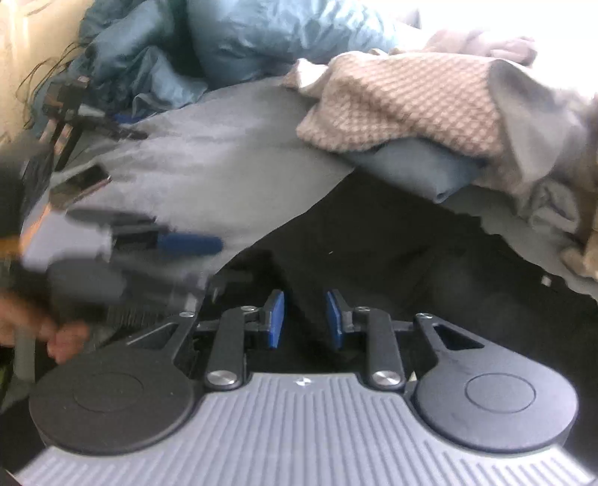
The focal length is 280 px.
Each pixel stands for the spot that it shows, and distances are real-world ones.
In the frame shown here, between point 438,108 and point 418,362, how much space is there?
26.6 cm

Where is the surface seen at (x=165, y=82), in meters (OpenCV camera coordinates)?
(-0.296, -0.327, 0.476)

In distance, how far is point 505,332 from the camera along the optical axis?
0.159 metres

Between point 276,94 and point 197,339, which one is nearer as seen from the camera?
point 197,339

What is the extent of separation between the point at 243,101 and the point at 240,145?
20.7 centimetres

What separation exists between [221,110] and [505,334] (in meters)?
0.533

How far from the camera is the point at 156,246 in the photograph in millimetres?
186

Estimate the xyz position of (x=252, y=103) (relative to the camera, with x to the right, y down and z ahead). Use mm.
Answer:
(-99, -254, 489)

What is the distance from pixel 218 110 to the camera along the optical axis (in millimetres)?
463

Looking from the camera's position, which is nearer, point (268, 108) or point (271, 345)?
point (271, 345)

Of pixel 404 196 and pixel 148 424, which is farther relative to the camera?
pixel 404 196

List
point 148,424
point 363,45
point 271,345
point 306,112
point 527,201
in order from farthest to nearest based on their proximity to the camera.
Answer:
point 363,45, point 306,112, point 527,201, point 271,345, point 148,424

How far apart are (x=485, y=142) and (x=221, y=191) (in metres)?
0.277

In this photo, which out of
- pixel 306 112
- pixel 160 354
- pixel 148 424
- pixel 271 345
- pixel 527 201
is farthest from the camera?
pixel 306 112

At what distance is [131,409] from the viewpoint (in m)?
0.042

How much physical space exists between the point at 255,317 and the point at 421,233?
0.185 metres

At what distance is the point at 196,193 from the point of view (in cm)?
27.3

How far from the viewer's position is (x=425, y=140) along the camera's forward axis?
0.271 metres

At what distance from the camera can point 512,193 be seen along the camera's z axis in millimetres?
263

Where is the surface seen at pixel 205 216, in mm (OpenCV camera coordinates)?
(-91, -17, 246)

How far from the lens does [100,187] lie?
0.923ft

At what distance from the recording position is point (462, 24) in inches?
12.19

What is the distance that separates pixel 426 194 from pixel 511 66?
0.195 meters
